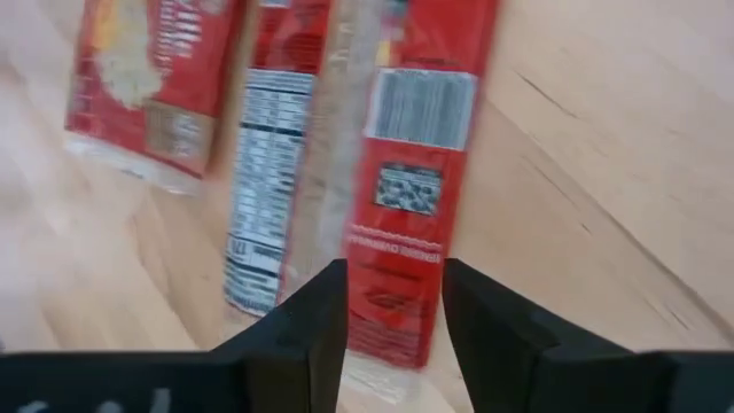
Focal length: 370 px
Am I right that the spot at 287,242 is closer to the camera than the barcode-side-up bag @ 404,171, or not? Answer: Nope.
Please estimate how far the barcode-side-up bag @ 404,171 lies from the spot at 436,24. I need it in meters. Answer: Roughly 0.057 meters.
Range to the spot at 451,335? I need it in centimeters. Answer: Roughly 9.7 centimeters.
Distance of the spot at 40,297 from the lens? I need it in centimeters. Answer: Roughly 24.4 centimeters.
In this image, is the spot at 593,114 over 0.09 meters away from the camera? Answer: Yep.
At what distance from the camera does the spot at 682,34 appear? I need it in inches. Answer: Roughly 4.8 inches.
